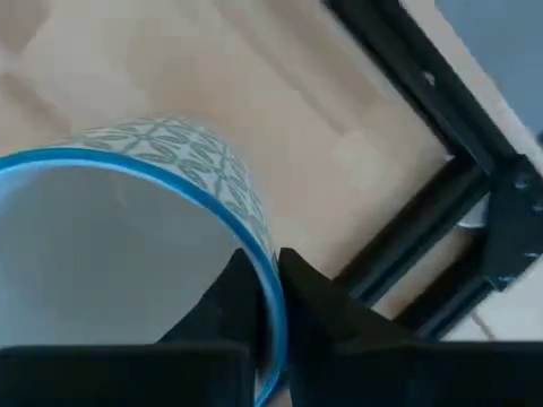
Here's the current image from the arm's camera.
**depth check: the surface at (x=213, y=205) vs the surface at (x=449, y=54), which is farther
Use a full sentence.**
Between the surface at (x=213, y=205) and the surface at (x=449, y=54), the more distant from the lens is the surface at (x=449, y=54).

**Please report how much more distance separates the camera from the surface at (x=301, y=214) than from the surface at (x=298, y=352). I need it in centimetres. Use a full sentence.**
The surface at (x=301, y=214) is farther from the camera than the surface at (x=298, y=352) by 14.3 centimeters.

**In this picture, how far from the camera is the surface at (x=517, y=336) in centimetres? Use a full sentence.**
The depth at the surface at (x=517, y=336) is 27.6 centimeters.

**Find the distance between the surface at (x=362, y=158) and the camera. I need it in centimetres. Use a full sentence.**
Seen from the camera, the surface at (x=362, y=158) lies at a depth of 21.9 centimeters.

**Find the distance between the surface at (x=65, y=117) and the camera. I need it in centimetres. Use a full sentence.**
As far as I can tell, the surface at (x=65, y=117) is 17.6 centimeters from the camera.

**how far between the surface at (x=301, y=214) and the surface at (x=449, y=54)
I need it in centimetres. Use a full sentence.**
The straight-line distance between the surface at (x=301, y=214) and the surface at (x=449, y=54) is 12.1 centimeters.

